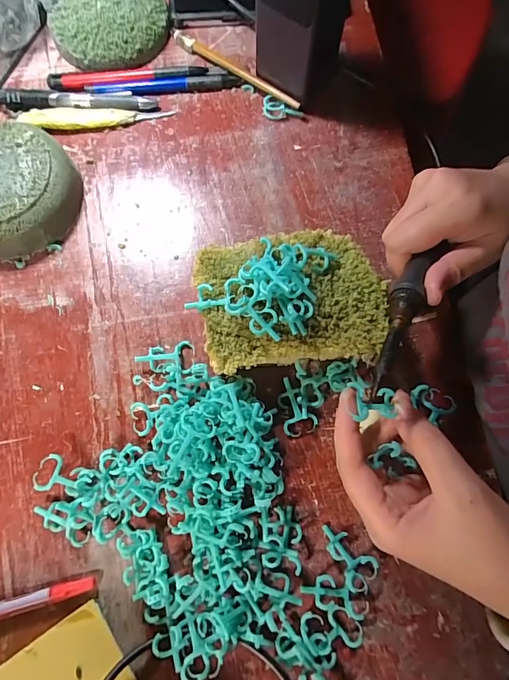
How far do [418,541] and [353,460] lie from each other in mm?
52

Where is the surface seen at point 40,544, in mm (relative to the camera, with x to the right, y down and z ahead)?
(-147, 140, 272)

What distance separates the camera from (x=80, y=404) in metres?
0.29

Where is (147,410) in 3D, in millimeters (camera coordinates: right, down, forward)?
(-78, 51, 290)

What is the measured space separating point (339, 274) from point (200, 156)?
168 millimetres

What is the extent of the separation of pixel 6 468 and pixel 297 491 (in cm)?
20.8

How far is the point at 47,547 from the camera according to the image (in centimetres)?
27.1

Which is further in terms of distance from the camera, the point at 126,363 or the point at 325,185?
the point at 325,185

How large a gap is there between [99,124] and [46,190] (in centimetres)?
9.0

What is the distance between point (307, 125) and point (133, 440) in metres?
0.30

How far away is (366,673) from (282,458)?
5.54 inches

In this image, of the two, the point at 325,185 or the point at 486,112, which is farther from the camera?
the point at 486,112

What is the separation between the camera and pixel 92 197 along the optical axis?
336 mm

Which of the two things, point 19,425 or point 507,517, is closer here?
point 507,517

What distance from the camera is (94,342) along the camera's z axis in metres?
0.31

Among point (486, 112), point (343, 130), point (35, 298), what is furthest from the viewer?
point (486, 112)

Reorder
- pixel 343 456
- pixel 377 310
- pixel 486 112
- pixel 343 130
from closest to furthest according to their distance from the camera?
pixel 343 456
pixel 377 310
pixel 343 130
pixel 486 112

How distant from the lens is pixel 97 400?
29.6 centimetres

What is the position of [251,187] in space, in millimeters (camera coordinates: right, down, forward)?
(-2, -129, 337)

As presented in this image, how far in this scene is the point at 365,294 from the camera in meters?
0.28

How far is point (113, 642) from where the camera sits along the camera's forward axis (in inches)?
10.01

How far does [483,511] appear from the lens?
7.79 inches

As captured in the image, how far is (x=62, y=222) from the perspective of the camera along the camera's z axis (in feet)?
1.05
